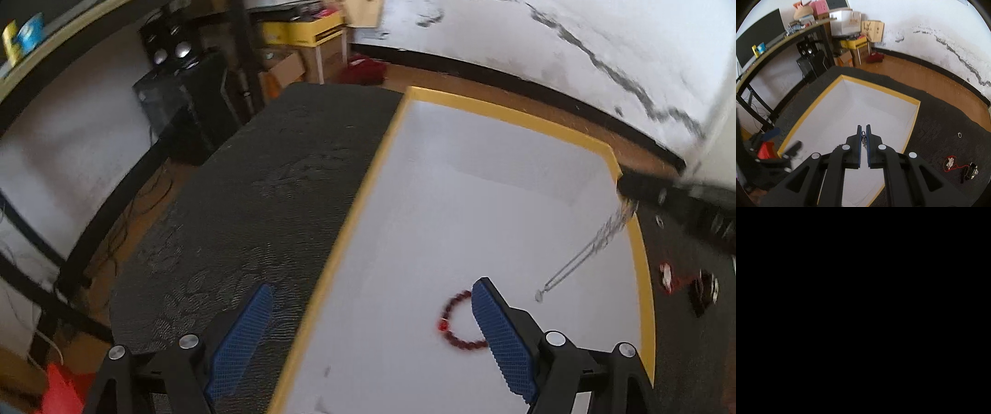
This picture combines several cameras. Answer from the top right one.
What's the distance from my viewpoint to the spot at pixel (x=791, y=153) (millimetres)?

110

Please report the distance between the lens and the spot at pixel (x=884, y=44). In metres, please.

1.333

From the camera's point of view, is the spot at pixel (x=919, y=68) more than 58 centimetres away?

Yes

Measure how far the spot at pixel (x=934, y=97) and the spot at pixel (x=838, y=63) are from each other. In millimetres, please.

1035

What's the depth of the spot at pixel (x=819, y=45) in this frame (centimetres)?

99.8

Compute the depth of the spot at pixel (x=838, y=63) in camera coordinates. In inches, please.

41.1

